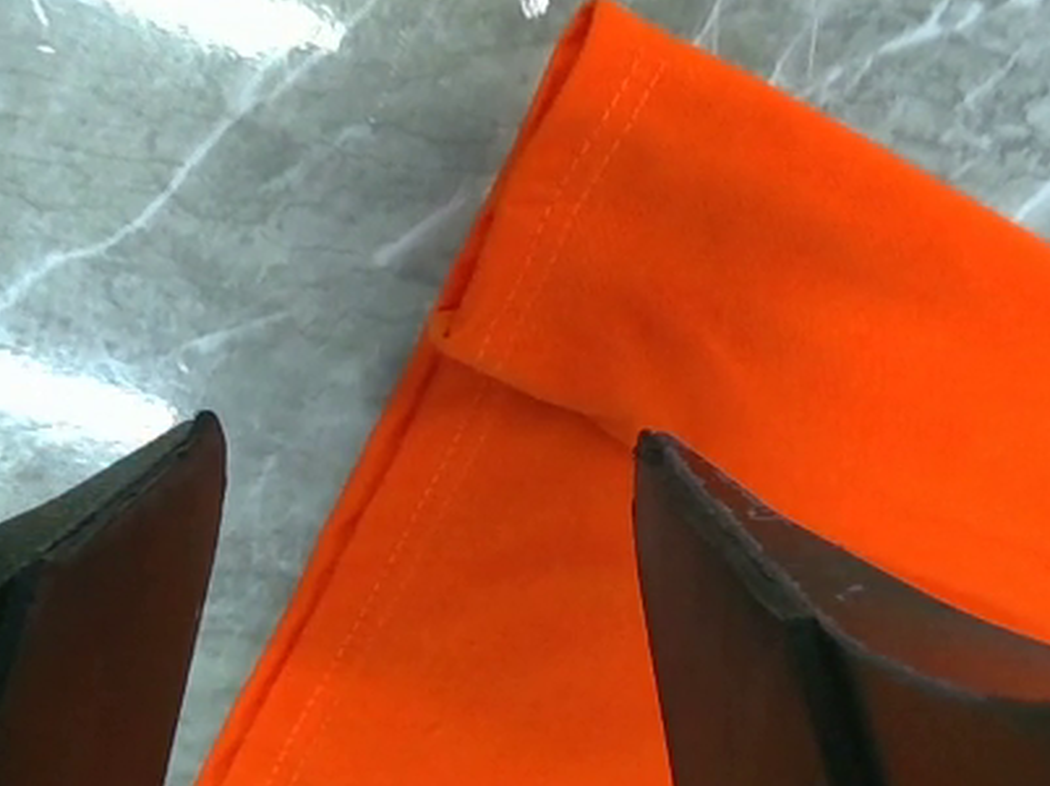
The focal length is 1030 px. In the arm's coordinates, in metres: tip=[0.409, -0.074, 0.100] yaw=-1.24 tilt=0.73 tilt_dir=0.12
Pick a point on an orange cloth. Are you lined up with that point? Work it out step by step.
Orange cloth: at (698, 262)
Spot straight below the gripper: (372, 339)
Error right in the image ≈ 0.074 m
Error up in the image ≈ 0.018 m
Image right, in the arm's axes = (cos(yaw), sin(yaw)) = (cos(-1.24), sin(-1.24)) = (0.325, -0.946)
Image up, in the arm's axes = (-sin(yaw), cos(yaw)) = (0.946, 0.325)
Move = error right * image right + error up * image up = 0.074 * (0.325, -0.946) + 0.018 * (0.946, 0.325) = (0.041, -0.064) m
Target = tip + move = (0.409, -0.074) + (0.041, -0.064) = (0.450, -0.138) m
Length of the move = sqrt(0.041^2 + (-0.064)^2) = 0.076 m
Lined up (within 0.02 m)? 0.076 >= 0.02, so no
